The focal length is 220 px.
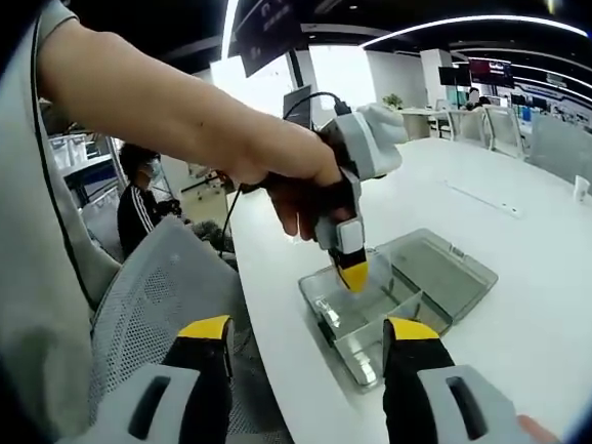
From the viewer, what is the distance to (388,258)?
0.859 feet

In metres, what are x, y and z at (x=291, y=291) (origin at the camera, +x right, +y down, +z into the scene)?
(-0.007, 0.106, 0.319)

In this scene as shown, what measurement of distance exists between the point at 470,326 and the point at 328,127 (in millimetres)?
285

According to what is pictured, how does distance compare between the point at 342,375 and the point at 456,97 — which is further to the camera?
the point at 456,97

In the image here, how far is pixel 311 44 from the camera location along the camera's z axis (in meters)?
3.356

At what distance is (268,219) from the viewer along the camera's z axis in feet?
1.791

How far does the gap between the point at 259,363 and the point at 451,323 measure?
0.230 metres

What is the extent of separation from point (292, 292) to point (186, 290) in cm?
15.6

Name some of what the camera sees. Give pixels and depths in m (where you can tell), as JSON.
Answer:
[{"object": "seated person", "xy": [139, 205]}, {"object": "box", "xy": [366, 328], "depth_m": 0.187}, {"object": "grey mesh chair", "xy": [151, 292]}]

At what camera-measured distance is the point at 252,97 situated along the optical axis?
3.632m

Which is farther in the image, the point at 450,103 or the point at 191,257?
the point at 450,103

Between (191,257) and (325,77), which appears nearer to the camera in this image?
(191,257)

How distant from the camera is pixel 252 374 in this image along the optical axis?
0.214 metres

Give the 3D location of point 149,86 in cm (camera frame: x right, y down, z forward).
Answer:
(-10.4, -9.5, 10.3)

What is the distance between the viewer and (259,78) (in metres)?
3.457

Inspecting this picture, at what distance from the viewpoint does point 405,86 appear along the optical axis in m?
3.981

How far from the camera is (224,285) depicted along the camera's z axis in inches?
13.41

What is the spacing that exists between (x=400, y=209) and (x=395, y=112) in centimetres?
31.8
